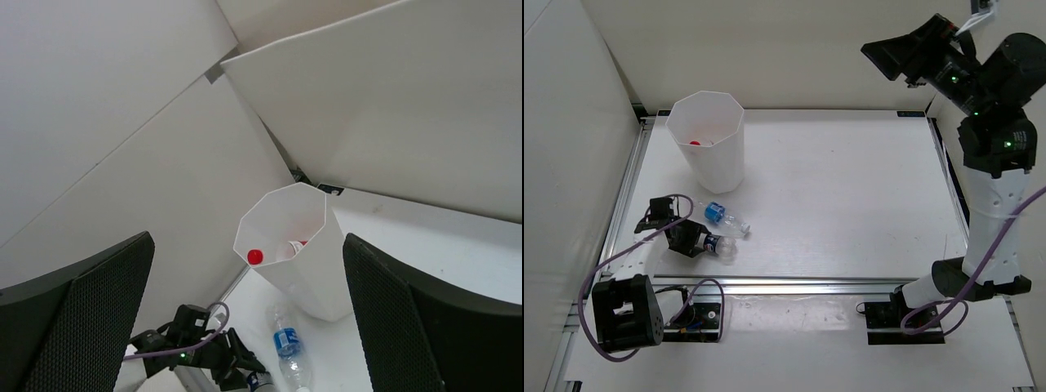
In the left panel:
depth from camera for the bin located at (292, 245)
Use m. 0.785 metres.
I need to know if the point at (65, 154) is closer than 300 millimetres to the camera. No.
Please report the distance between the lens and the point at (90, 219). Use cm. 77.8 centimetres.
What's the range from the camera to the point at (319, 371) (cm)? 69.7 centimetres.
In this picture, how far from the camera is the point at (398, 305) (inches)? 3.5 inches.
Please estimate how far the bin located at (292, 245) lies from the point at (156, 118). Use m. 0.475 metres.
